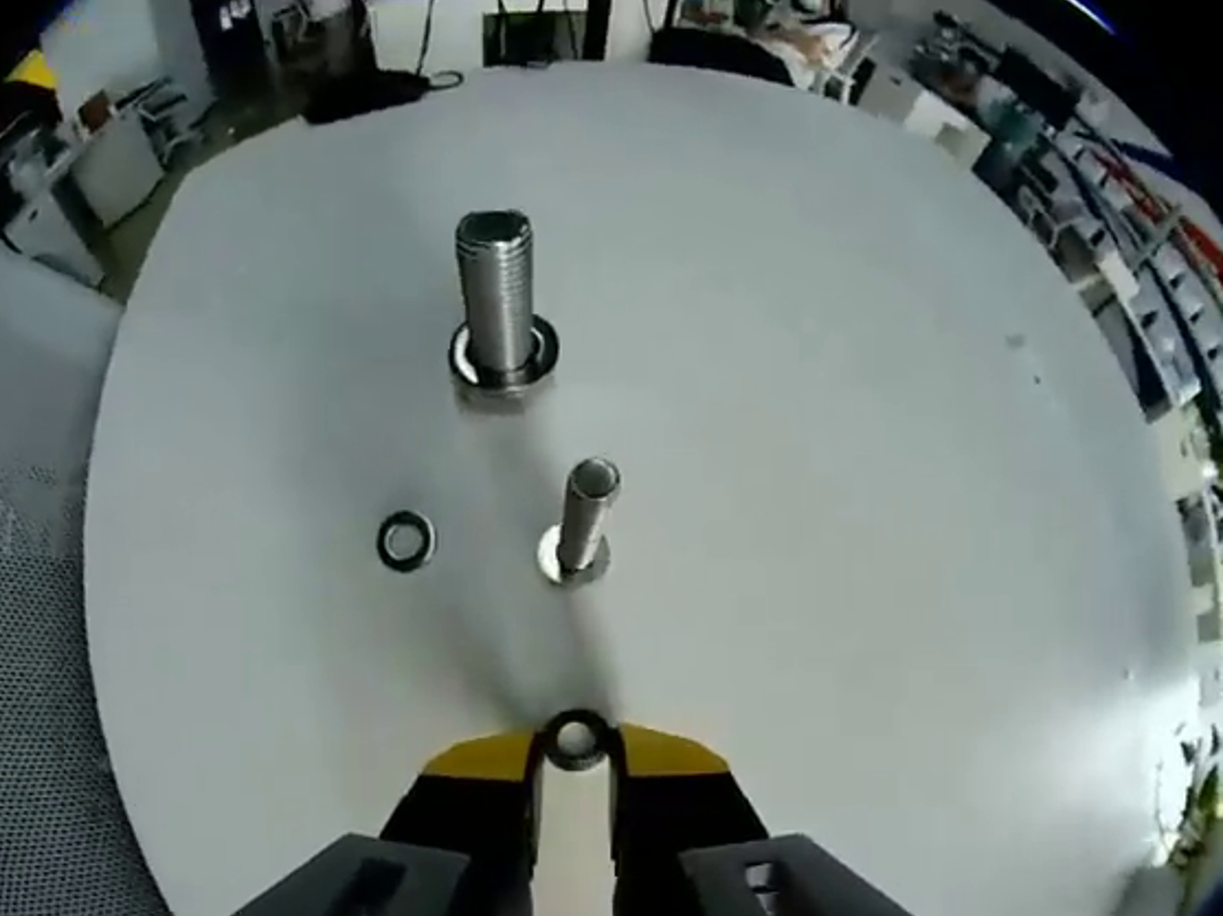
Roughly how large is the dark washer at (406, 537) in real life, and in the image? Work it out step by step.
True size ≈ 1.9 cm
Edges: (406, 510), (406, 572)
Size in pixels = 572 − 510 = 62 px
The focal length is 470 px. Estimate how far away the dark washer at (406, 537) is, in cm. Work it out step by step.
Depth = focal length × true size ÷ size in pixels = 470 × 1.9 ÷ 62 = 14.4 cm
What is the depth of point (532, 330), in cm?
14.2
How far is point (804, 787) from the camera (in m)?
0.119
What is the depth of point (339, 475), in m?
0.143
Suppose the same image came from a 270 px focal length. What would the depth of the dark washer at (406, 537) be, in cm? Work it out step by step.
Depth = focal length × true size ÷ size in pixels = 270 × 1.9 ÷ 62 = 8.3 cm
